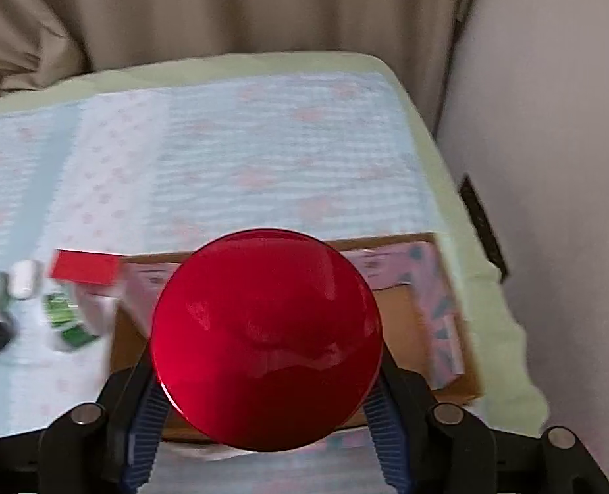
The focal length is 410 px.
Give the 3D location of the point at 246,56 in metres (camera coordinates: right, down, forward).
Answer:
(-0.104, -0.362, 0.701)

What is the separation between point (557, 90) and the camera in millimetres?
486

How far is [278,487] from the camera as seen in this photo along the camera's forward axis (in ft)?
1.071

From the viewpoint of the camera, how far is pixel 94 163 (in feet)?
1.765

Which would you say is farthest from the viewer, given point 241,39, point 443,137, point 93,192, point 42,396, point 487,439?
point 443,137

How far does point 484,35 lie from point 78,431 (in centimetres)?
84.2

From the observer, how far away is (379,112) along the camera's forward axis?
596 mm

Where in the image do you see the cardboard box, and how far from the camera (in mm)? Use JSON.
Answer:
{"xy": [400, 310], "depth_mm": 420}

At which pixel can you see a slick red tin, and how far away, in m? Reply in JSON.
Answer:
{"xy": [266, 336], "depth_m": 0.082}

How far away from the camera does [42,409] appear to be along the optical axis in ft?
1.135

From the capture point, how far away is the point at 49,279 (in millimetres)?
434

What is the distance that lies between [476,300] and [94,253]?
452 millimetres

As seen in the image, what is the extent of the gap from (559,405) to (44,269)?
744 millimetres

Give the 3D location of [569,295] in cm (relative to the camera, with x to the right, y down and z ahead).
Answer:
(38.5, 7.1, 48.7)

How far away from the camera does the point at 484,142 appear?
70.8 cm

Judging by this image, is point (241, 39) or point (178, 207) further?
point (241, 39)

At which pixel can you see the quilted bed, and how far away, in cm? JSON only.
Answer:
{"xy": [263, 153], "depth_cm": 54.5}

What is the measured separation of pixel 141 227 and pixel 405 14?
670 millimetres

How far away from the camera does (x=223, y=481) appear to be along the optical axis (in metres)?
0.327
